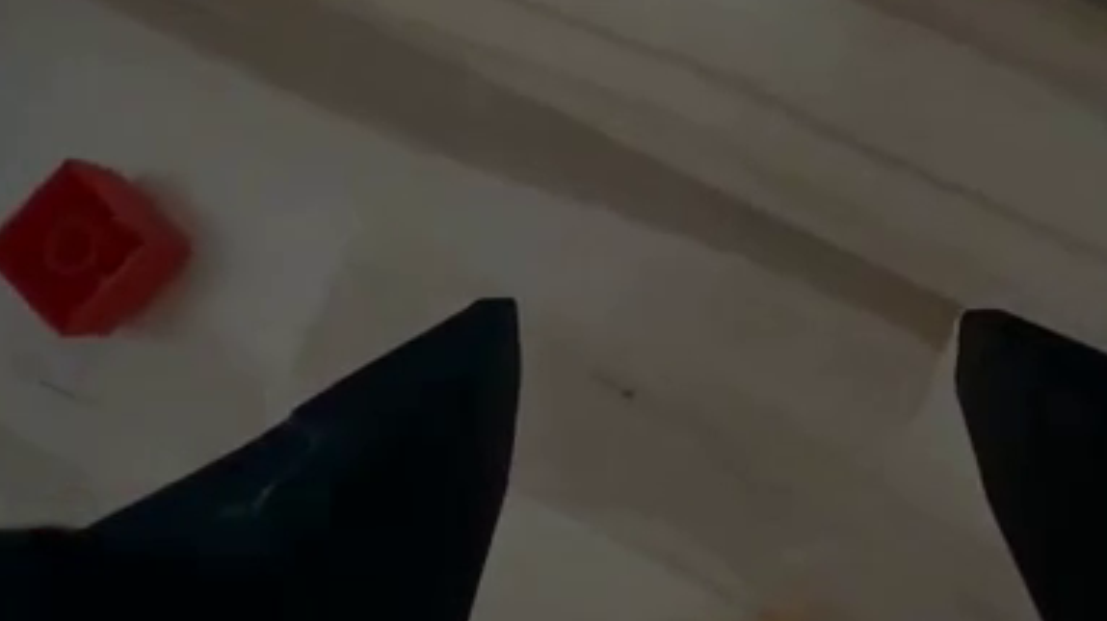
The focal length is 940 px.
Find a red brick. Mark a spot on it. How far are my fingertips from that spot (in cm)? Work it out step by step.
Where the fingertips would meet: pixel (753, 335), depth ~ 10.9 cm
Red brick: pixel (85, 241), depth ~ 22.9 cm
Forward = object depth - fingertip depth = 22.9 - 10.9 = 12.0 cm
Right of the fingertips ~ -15.2 cm
Down from the fingertips ~ -0.2 cm
Total distance = sqrt(forward**2 + right**2 + down**2) = sqrt(12.0**2 + (-15.2)**2 + (-0.2)**2) = 19.4 cm
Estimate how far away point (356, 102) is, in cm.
25.5
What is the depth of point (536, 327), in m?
0.244
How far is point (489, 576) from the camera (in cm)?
23.4
